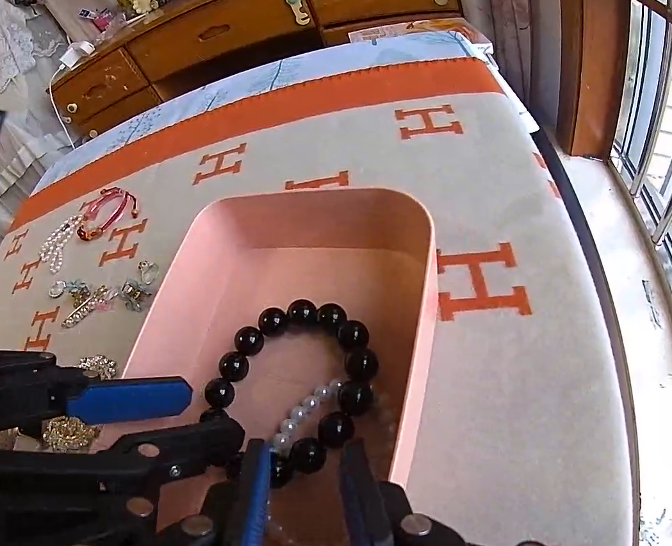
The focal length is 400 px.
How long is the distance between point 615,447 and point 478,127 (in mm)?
226

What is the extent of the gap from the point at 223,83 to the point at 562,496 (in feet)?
1.741

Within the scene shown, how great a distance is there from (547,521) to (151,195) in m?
0.375

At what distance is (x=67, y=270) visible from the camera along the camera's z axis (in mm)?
313

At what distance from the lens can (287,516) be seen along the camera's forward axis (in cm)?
14.1

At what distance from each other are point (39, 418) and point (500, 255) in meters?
0.229

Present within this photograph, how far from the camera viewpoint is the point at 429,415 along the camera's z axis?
158 mm

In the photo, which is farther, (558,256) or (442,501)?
(558,256)

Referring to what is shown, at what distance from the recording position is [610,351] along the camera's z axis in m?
0.152

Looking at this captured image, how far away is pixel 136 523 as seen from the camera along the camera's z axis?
68mm

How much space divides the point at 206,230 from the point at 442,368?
14.6 cm

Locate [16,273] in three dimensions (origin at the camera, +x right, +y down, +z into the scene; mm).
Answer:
(-383, -21, 361)

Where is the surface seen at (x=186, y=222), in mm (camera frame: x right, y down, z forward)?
(-113, -42, 286)

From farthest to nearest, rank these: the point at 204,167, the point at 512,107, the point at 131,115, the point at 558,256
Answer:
the point at 131,115
the point at 204,167
the point at 512,107
the point at 558,256

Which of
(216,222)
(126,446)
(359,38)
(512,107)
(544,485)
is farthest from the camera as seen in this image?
(359,38)

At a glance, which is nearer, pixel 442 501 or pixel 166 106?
pixel 442 501

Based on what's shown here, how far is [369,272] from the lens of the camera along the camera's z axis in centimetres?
20.6

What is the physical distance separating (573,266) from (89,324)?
1.068 ft

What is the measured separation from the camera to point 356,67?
372 millimetres

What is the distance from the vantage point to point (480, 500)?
131mm

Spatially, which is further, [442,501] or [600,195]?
[600,195]

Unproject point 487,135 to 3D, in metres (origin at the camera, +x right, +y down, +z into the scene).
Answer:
(0.108, -0.102, 0.256)

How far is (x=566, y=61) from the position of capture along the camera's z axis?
58.9 centimetres
